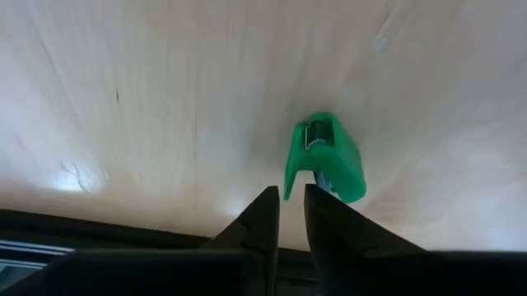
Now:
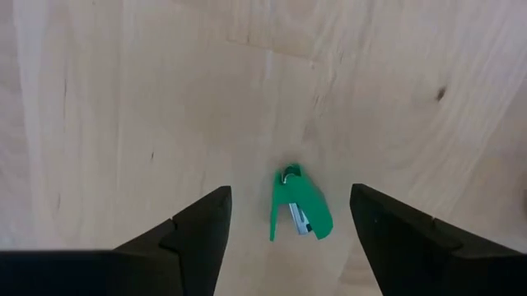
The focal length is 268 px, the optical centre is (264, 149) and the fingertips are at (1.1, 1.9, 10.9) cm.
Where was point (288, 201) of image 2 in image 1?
[312, 168]
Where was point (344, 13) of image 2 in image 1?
out of view
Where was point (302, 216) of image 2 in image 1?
[327, 183]
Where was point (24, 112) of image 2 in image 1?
out of view
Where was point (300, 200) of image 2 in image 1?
[326, 171]
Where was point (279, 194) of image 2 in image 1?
[300, 158]
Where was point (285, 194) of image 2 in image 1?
[308, 161]
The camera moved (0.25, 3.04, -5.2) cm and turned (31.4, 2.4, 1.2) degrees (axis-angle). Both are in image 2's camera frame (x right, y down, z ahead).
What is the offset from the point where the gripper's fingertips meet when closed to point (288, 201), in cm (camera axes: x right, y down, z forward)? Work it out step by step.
In image 1: (312, 168)
Lens distortion: small
With the camera's turn undone = (312, 168) rotated by (-31.4, -2.4, -1.2) degrees = (312, 338)
Parallax in y = 338 - 201 = 137 px
Pixels from centre = 338 - 149 = 189 px
Depth = (focal length * move down - pixels from centre * move ahead) / parallax = (268 * 3.04 - 189 * (-5.2)) / 137 = (814.72 - (-982.8)) / 137 = 1797.52 / 137 = 13.1 cm
Right of the camera = (x - centre x) * depth / focal length = (288 - 264) * 13.1 / 268 = 1.2 cm
Down from the camera = (y - centre y) * depth / focal length = (201 - 149) * 13.1 / 268 = 2.5 cm
Offset = (right, down, depth) - fingertips = (1.2, 2.5, 13.1) - (1.1, 1.9, 10.9) = (0.1, 0.6, 2.2) cm
If I closed now, would that point be between the fingertips? no
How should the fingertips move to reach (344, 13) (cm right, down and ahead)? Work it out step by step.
In image 1: out of view, so can't triangulate
Depth by eye ~ 11.6 cm
Right of the camera = (x - centre x) * depth / focal length = (344 - 264) * 11.6 / 268 = 3.5 cm
Down from the camera = (y - centre y) * depth / focal length = (13 - 149) * 11.6 / 268 = -5.9 cm
Offset = (right, down, depth) - fingertips = (3.5, -5.9, 11.6) - (1.1, 1.9, 10.9) = (2.4, -7.8, 0.7) cm
If I closed now, would that point be between the fingertips? no
